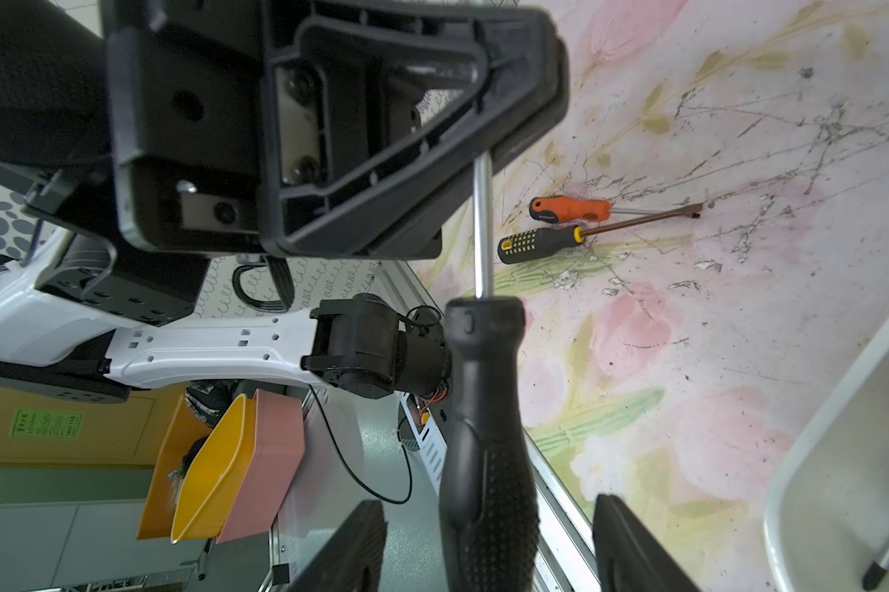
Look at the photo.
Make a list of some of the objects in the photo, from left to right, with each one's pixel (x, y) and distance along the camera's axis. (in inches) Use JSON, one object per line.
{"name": "yellow plastic bin", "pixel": [213, 481], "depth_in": 28.3}
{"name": "pink plastic bin", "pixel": [279, 451], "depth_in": 24.9}
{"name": "orange screwdriver", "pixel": [561, 209], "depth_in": 13.3}

